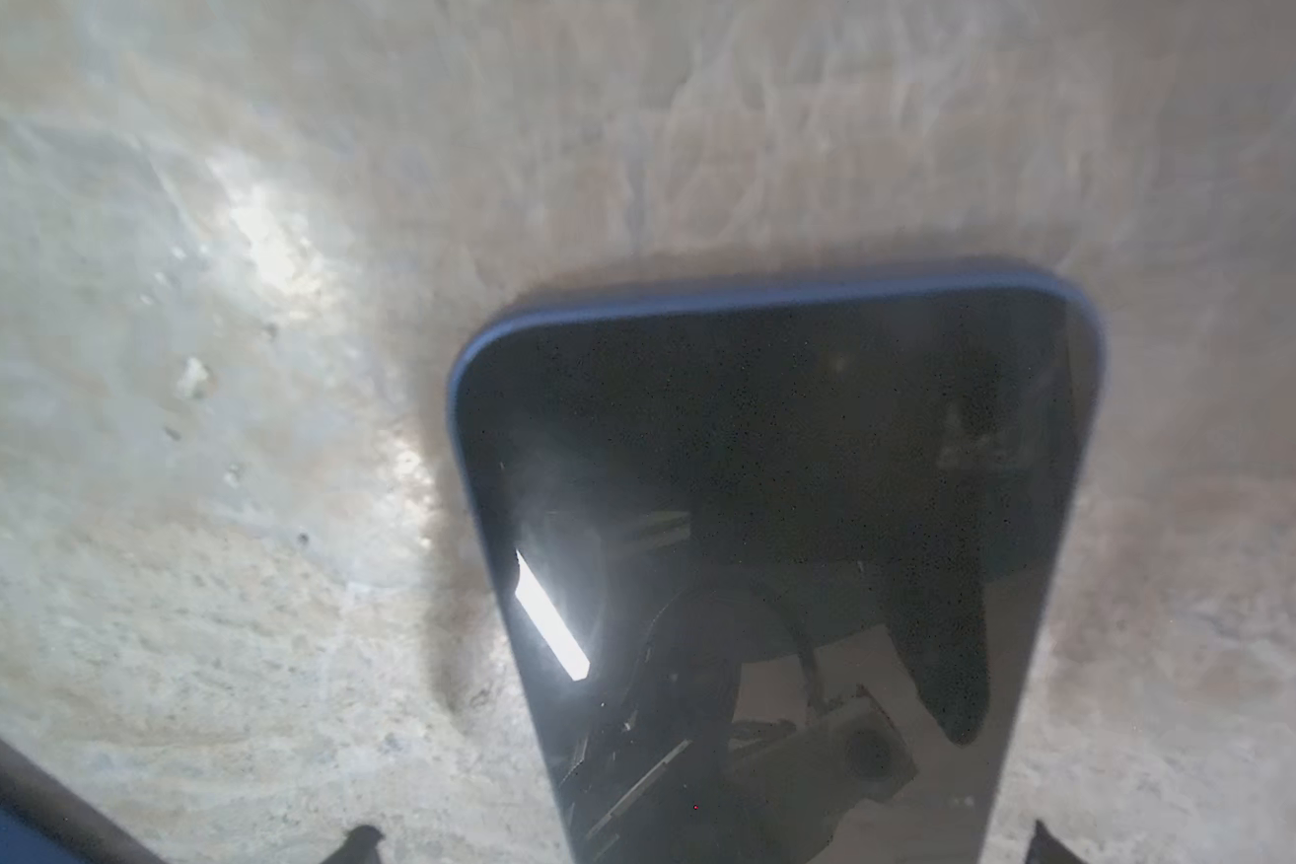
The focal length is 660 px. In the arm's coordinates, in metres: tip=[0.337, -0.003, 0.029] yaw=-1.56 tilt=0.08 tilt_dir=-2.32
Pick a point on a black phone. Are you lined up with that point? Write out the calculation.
Black phone: at (769, 475)
Spot straight below the gripper: (708, 762)
Gap right in the picture ≈ 0.009 m
Gap up in the picture ≈ 0.050 m
Picture right, in the arm's axes = (cos(yaw), sin(yaw)) = (cos(-1.56), sin(-1.56)) = (0.011, -1.000)
Picture up, in the arm's axes = (-sin(yaw), cos(yaw)) = (1.000, 0.011)
Move = gap right · picture right + gap up · picture up = 0.009 · (0.011, -1.000) + 0.050 · (1.000, 0.011) = (0.050, -0.008) m
New position = tip + move = (0.337, -0.003) + (0.050, -0.008) = (0.387, -0.011) m
Length of the move = √(0.050² + (-0.008)²) = 0.051 m
Lined up (within 0.02 m)? 0.051 ≥ 0.02, so no
